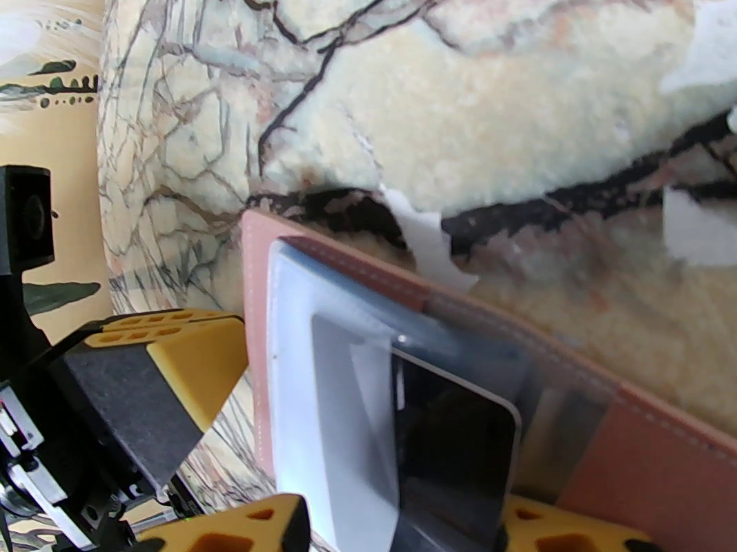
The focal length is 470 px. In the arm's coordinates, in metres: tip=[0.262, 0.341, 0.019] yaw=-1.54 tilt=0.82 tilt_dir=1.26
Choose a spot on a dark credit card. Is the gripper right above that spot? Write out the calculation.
Dark credit card: at (448, 445)
Going straight down, the gripper lands at: (412, 479)
Error right in the image ≈ 0.008 m
Error up in the image ≈ 0.014 m
Image right, in the arm's axes = (cos(yaw), sin(yaw)) = (cos(-1.54), sin(-1.54)) = (0.031, -1.000)
Image up, in the arm's axes = (-sin(yaw), cos(yaw)) = (1.000, 0.031)
Move = error right × image right + error up × image up = 0.008 × (0.031, -1.000) + 0.014 × (1.000, 0.031) = (0.014, -0.008) m
Target = tip + move = (0.262, 0.341) + (0.014, -0.008) = (0.276, 0.333) m
Distance to move = √(0.014² + (-0.008)²) = 0.016 m
Lined up (within 0.02 m)? 0.016 < 0.02, so yes
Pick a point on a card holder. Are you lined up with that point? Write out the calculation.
Card holder: at (691, 471)
Going straight down, the gripper lands at: (412, 479)
Error right in the image ≈ 0.053 m
Error up in the image ≈ 0.017 m
Image right, in the arm's axes = (cos(yaw), sin(yaw)) = (cos(-1.54), sin(-1.54)) = (0.031, -1.000)
Image up, in the arm's axes = (-sin(yaw), cos(yaw)) = (1.000, 0.031)
Move = error right × image right + error up × image up = 0.053 × (0.031, -1.000) + 0.017 × (1.000, 0.031) = (0.019, -0.052) m
Target = tip + move = (0.262, 0.341) + (0.019, -0.052) = (0.281, 0.289) m
Distance to move = √(0.019² + (-0.052)²) = 0.055 m
Lined up (within 0.02 m)? 0.055 ≥ 0.02, so no
